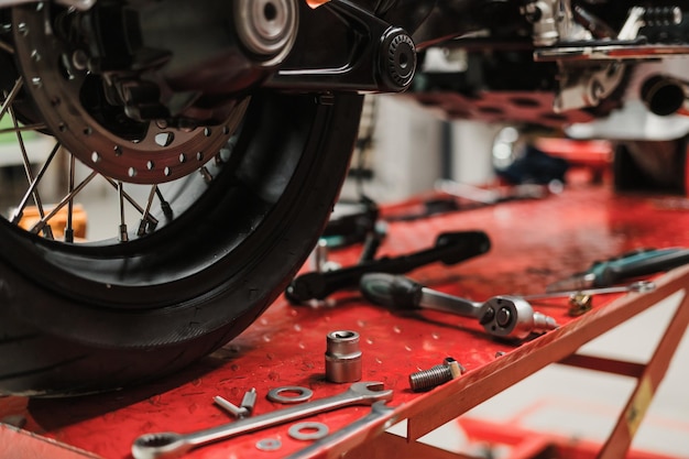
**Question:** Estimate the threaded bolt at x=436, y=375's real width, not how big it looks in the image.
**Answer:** 1.6 centimeters

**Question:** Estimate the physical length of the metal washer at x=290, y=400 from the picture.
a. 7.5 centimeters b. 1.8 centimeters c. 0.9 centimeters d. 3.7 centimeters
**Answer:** d

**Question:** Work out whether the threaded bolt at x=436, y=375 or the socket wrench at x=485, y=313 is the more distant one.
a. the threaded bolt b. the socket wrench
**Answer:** b

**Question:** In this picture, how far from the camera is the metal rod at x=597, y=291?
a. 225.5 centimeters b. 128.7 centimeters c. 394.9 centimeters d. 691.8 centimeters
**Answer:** b

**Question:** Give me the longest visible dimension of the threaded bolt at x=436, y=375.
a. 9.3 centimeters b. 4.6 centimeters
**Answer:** b

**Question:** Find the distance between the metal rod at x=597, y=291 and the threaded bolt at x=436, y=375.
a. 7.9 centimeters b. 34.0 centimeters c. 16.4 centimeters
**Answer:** b

